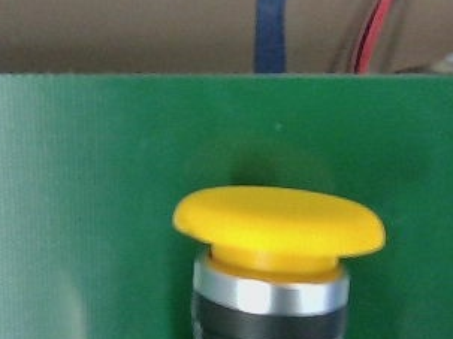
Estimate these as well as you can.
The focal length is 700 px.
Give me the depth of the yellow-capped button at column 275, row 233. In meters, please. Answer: It's about 0.131 m away.
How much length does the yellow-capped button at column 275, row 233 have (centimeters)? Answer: 4.2 cm, roughly.
